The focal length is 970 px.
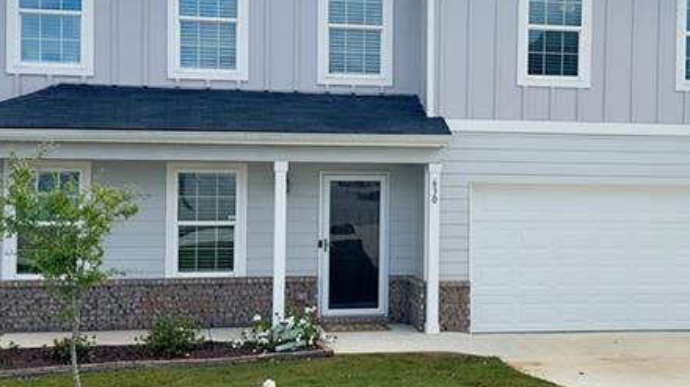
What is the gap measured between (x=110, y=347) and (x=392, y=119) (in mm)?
4511

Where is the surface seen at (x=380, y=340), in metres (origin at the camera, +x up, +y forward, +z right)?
(-1.85, 12.22, 0.46)

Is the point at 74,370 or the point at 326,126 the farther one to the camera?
the point at 326,126

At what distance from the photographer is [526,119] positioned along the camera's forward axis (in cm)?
1297

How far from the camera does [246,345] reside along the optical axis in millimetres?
11583

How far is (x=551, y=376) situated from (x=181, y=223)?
5708 millimetres

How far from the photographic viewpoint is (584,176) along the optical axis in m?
13.0

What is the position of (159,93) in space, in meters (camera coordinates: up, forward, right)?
(1.36, 13.37, -2.48)

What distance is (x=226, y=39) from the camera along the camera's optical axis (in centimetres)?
1363

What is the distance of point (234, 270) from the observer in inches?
533

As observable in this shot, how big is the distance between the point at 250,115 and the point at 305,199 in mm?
1572

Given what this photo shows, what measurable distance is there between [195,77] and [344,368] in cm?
502

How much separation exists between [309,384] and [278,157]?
3.40 metres

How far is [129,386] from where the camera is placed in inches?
399

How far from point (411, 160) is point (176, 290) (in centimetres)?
363

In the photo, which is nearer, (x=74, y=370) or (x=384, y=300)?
(x=74, y=370)

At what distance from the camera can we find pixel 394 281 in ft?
45.4

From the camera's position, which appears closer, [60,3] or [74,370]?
[74,370]

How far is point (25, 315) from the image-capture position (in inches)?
512

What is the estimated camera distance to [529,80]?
1296cm

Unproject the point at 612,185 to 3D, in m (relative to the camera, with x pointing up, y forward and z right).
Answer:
(0.11, 13.06, 3.70)
